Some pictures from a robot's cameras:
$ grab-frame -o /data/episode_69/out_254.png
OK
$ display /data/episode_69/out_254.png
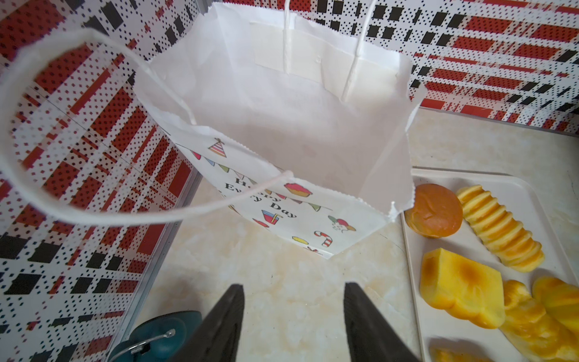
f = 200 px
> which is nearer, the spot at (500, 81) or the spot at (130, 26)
the spot at (130, 26)
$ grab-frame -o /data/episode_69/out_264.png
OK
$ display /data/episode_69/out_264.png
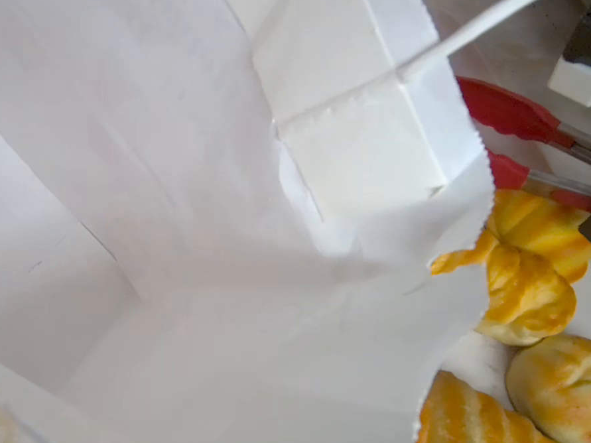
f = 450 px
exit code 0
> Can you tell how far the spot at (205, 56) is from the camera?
6.2 inches
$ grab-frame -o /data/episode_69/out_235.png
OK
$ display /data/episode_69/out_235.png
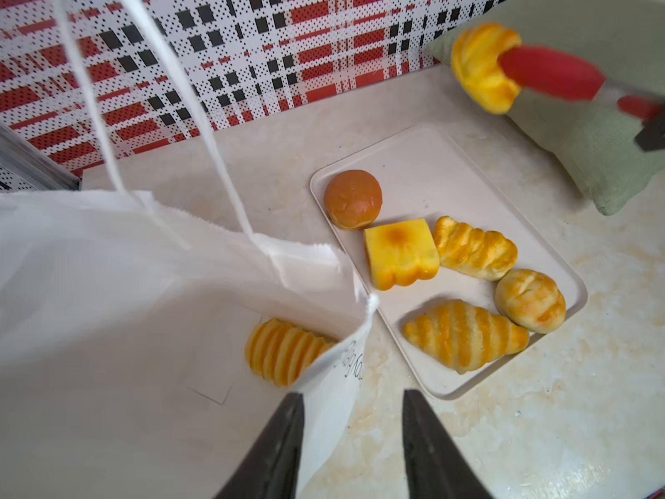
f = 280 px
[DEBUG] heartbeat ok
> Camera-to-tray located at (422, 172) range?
19.0 inches
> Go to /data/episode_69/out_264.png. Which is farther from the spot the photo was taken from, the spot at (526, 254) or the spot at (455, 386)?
the spot at (526, 254)
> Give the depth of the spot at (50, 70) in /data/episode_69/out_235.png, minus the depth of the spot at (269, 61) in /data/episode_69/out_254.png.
8.0 inches
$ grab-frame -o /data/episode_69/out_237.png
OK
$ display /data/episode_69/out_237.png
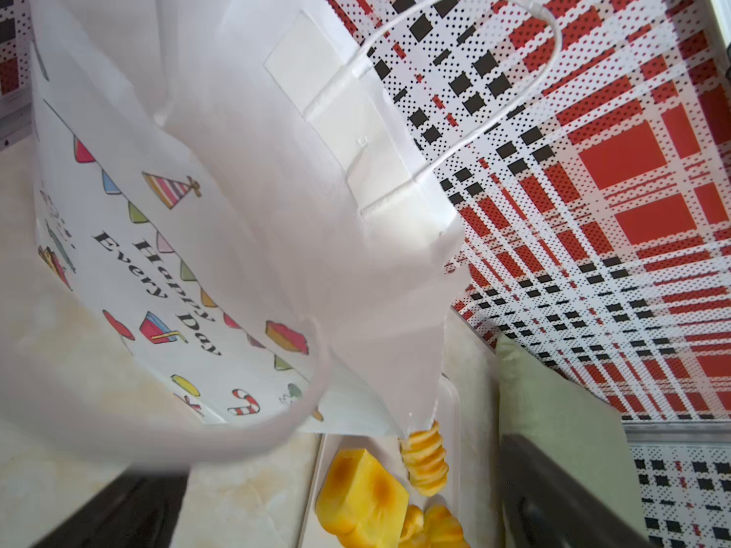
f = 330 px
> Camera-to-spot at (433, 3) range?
14.3 inches
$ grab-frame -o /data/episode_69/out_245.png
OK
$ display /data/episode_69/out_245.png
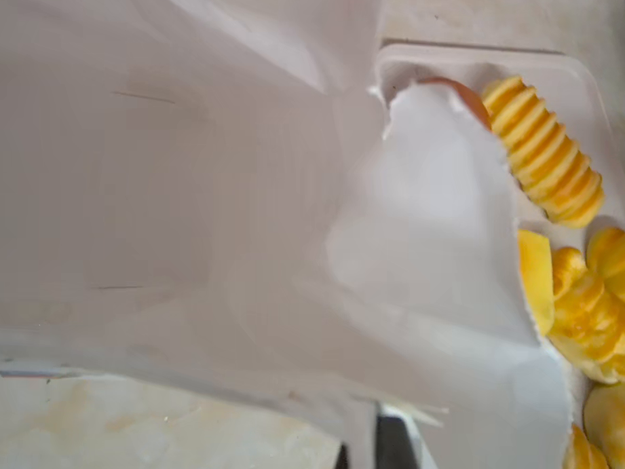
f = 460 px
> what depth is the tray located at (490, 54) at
16.8 inches
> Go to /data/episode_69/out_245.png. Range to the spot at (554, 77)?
17.6 inches
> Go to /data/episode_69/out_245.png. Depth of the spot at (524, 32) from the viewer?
17.7 inches
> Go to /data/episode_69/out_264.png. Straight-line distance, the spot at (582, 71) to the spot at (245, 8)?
8.3 inches
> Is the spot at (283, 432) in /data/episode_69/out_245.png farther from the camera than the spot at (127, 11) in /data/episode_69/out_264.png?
yep
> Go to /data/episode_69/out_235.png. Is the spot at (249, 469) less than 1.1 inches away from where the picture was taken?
nope
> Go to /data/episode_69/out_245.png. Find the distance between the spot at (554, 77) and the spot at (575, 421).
12.4 inches
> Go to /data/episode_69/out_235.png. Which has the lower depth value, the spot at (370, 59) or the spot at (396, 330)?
the spot at (396, 330)
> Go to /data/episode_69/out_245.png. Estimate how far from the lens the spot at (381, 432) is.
3.6 inches
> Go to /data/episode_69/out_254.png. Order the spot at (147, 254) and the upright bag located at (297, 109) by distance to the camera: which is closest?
the upright bag located at (297, 109)
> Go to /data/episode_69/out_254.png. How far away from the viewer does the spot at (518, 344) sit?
11.4 inches
